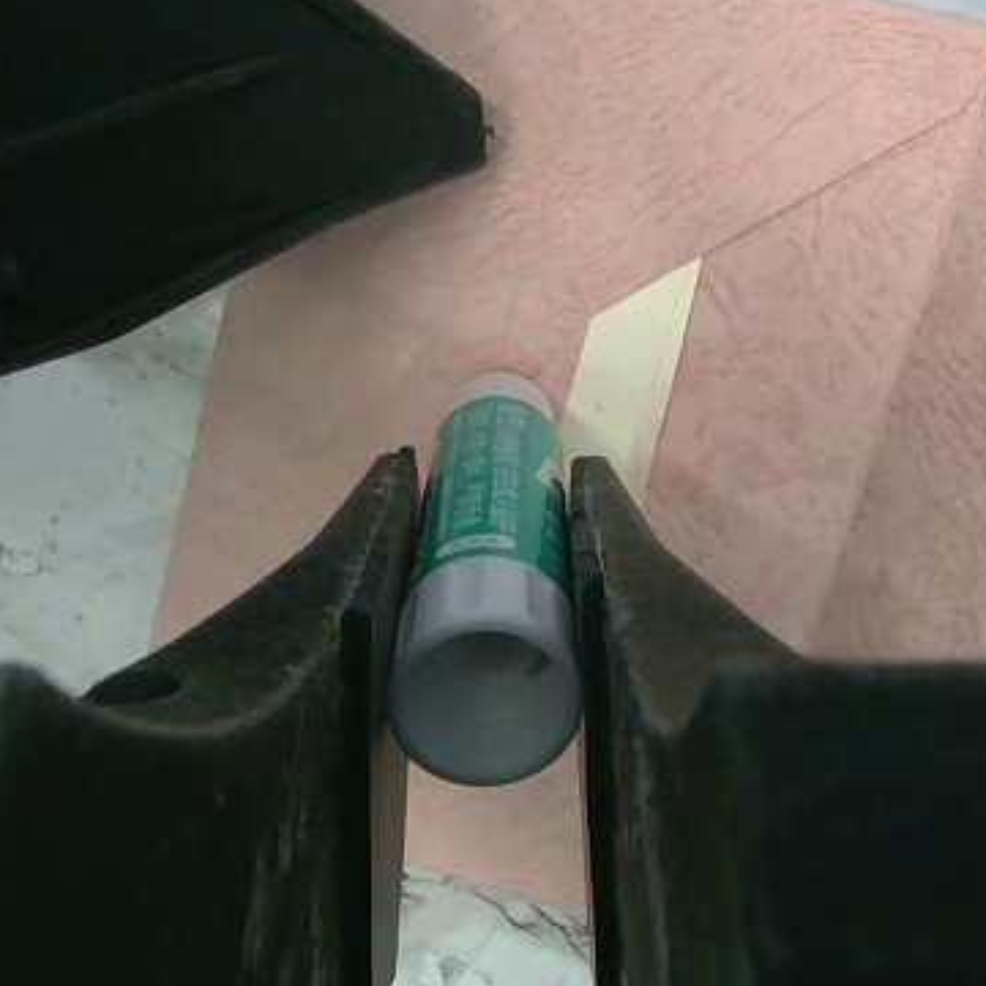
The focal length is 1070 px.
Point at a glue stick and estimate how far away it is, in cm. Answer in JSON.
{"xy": [482, 678], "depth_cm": 10.8}
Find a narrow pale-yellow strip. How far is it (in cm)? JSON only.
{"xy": [629, 361], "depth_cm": 17.5}
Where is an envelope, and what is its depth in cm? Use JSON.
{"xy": [973, 424], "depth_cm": 17.2}
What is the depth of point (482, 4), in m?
0.170
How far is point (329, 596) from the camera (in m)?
0.094
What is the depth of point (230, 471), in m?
0.186
